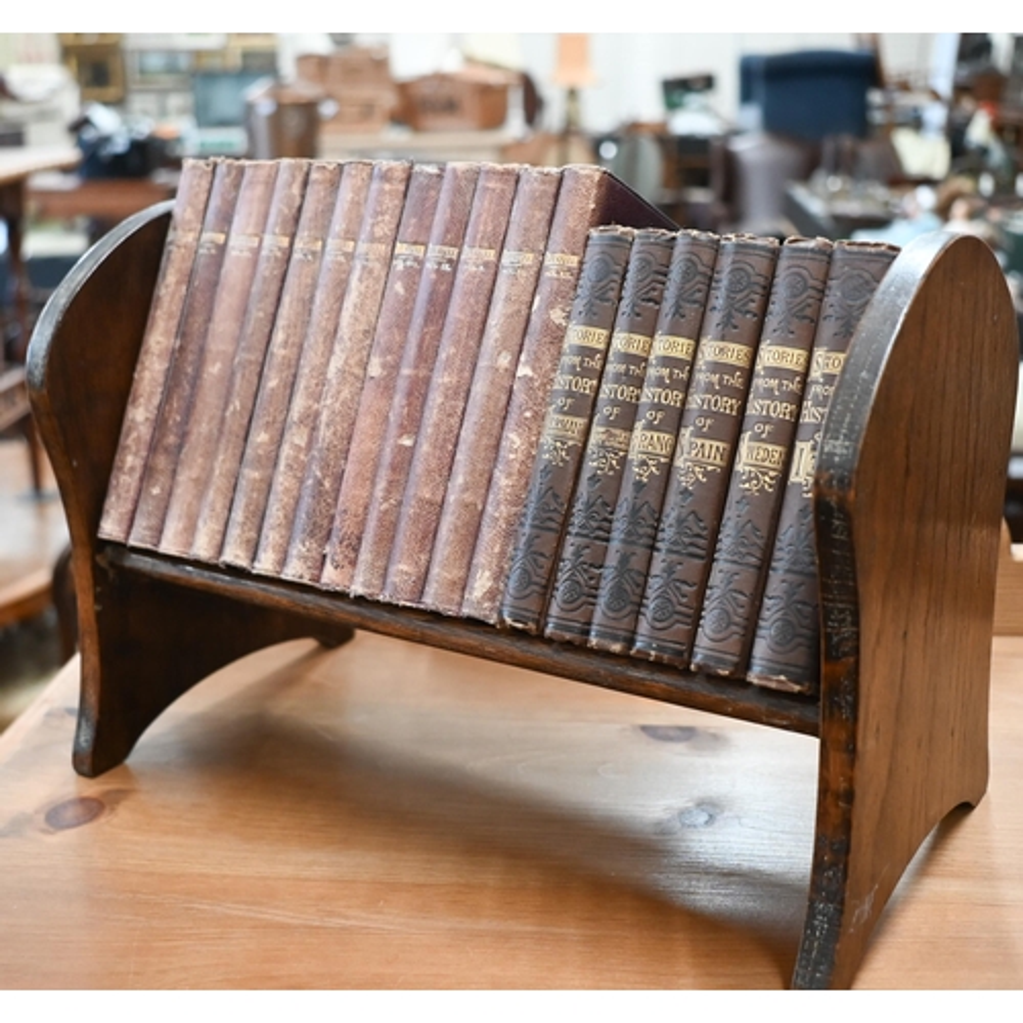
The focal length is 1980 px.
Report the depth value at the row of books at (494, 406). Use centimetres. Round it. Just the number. 89
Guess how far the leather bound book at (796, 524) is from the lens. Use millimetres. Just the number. 809
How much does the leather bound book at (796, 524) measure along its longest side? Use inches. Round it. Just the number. 7
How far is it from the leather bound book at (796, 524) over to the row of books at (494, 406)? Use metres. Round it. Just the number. 0.16
